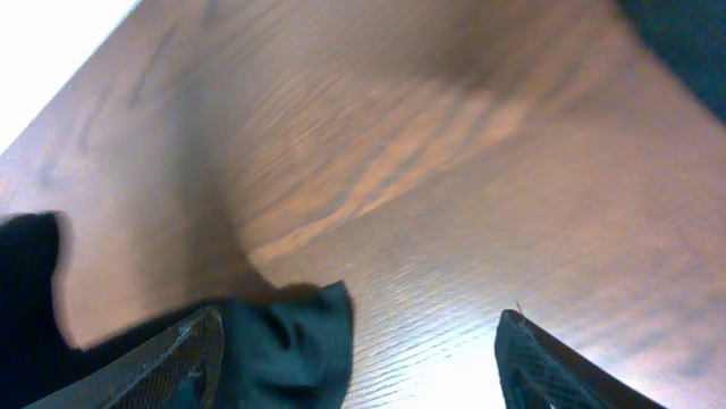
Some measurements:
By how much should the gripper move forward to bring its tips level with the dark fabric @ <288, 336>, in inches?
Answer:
6.5 inches
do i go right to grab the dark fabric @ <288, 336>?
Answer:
no
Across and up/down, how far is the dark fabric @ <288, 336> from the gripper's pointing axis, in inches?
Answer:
left: 2.4 inches, down: 6.4 inches
